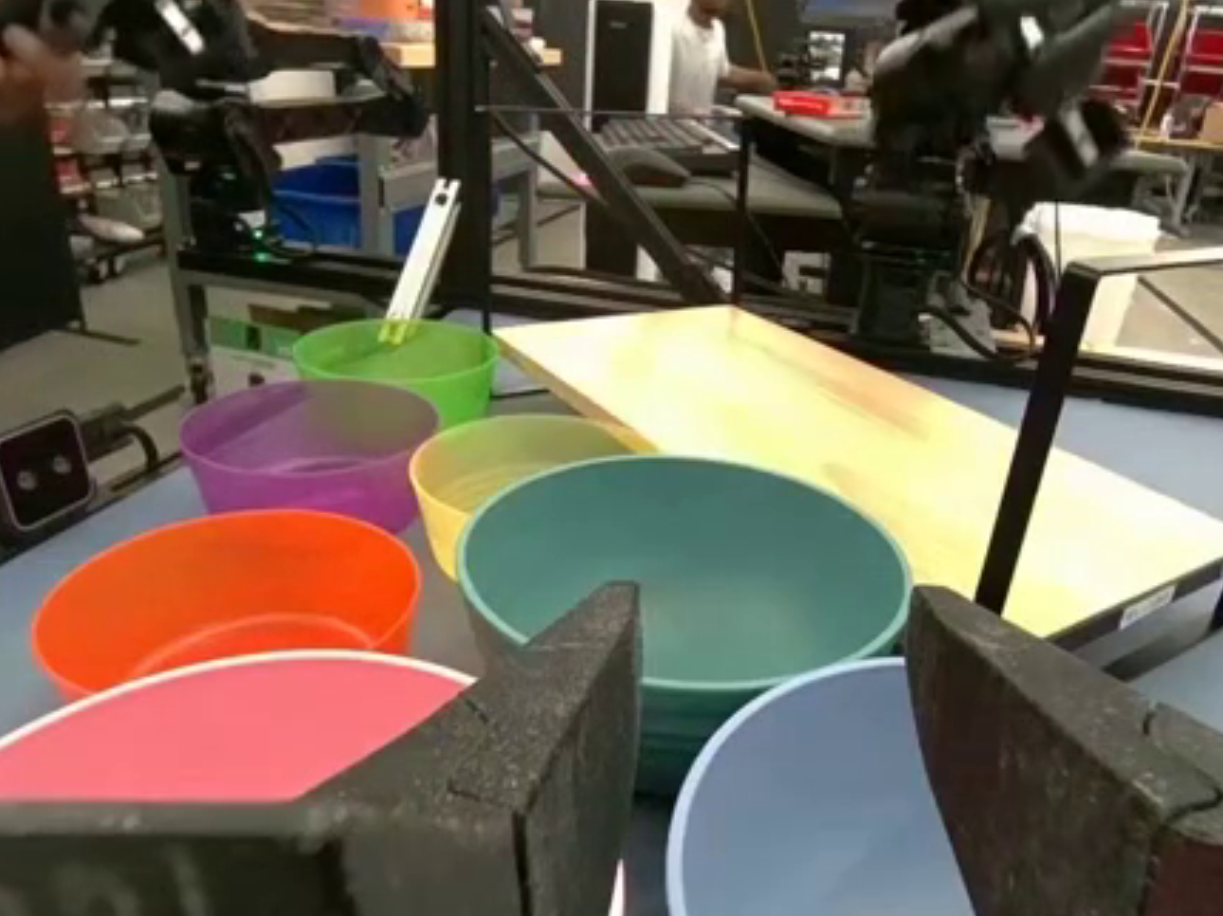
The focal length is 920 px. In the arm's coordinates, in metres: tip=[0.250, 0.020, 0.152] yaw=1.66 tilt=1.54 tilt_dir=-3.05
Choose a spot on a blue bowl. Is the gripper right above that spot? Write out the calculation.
Blue bowl: at (851, 832)
Going straight down, the gripper lands: below the image
Gap right in the image ≈ 0.051 m
Gap up in the image ≈ 0.123 m
Image right, in the arm's axes = (cos(yaw), sin(yaw)) = (cos(1.66), sin(1.66)) = (-0.089, 0.996)
Image up, in the arm's axes = (-sin(yaw), cos(yaw)) = (-0.996, -0.089)
Move = gap right × image right + gap up × image up = 0.051 × (-0.089, 0.996) + 0.123 × (-0.996, -0.089) = (-0.127, 0.040) m
Goal = tip + move = (0.250, 0.020) + (-0.127, 0.040) = (0.123, 0.060) m
Length of the move = √((-0.127)² + 0.040²) = 0.133 m
Lined up (within 0.02 m)? 0.133 ≥ 0.02, so no
